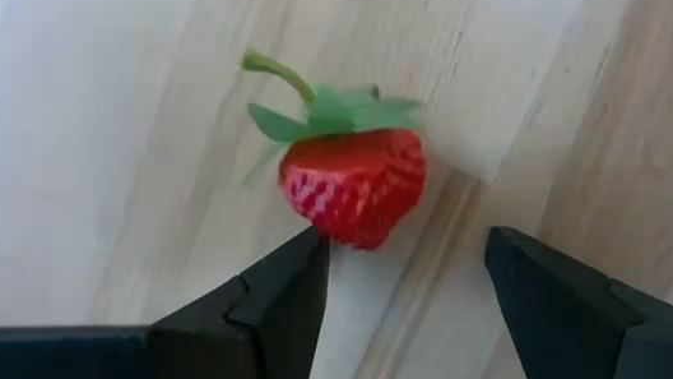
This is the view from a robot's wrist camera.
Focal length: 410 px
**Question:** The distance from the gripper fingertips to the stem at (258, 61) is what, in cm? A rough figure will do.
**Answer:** 6 cm

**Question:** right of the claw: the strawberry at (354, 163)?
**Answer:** no

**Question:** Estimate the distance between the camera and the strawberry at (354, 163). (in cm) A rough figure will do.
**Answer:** 9 cm

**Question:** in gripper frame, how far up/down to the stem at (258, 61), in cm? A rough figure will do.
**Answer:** 5 cm up

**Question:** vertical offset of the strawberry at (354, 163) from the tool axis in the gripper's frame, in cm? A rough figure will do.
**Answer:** 3 cm up

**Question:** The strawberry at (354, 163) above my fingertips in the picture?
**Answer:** yes

